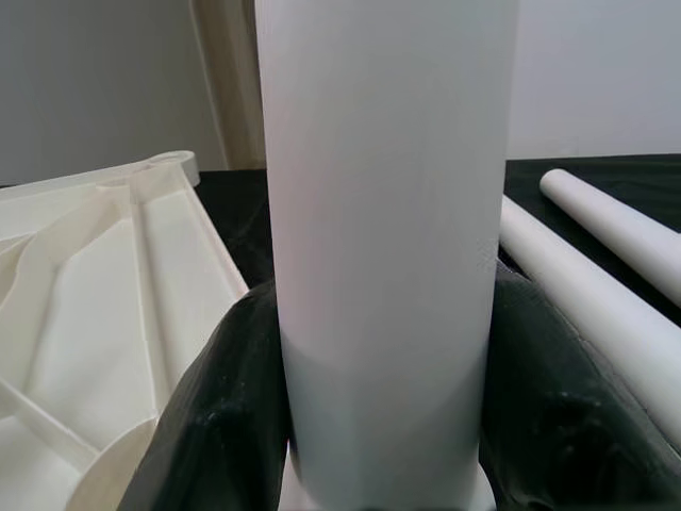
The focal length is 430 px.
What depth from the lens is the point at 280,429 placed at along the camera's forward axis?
0.222ft

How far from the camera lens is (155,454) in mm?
58

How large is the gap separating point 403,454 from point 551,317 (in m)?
0.030

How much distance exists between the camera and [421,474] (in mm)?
67

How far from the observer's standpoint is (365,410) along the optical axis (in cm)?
6.2

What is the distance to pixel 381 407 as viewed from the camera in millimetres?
62

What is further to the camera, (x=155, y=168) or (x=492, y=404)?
(x=155, y=168)

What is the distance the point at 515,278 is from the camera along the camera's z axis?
7.2 centimetres

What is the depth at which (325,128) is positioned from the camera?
0.182 feet

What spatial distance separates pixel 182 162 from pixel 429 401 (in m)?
0.461

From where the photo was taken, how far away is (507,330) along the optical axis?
63mm

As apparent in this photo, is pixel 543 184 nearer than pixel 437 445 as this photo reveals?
No

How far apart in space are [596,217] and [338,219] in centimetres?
30.4

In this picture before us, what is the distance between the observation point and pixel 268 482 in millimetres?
61

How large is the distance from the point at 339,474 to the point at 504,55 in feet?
0.220

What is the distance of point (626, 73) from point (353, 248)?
0.527 m

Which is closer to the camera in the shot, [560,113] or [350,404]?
[350,404]

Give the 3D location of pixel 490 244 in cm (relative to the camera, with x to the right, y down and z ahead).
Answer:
(2.1, -0.1, 6.1)

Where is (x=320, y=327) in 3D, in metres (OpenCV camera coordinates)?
(-0.003, 0.011, 0.061)

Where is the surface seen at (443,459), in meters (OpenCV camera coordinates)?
(0.016, 0.033, 0.067)
